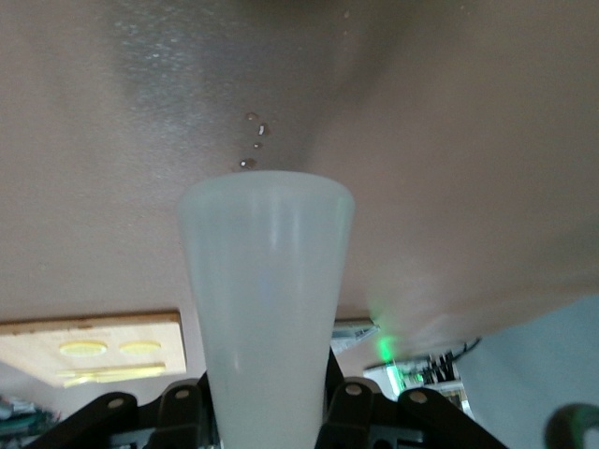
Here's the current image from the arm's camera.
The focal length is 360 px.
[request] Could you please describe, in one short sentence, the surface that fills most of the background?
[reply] It is a plain, pale, slightly shiny surface with a pinkish-beige tint.
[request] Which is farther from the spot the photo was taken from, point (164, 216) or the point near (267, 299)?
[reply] point (164, 216)
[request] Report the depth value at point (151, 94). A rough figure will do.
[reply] approx. 20 cm
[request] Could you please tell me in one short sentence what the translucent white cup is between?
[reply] The translucent white cup is between the black gripper fingers.
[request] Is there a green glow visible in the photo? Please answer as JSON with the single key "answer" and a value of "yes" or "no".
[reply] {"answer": "yes"}
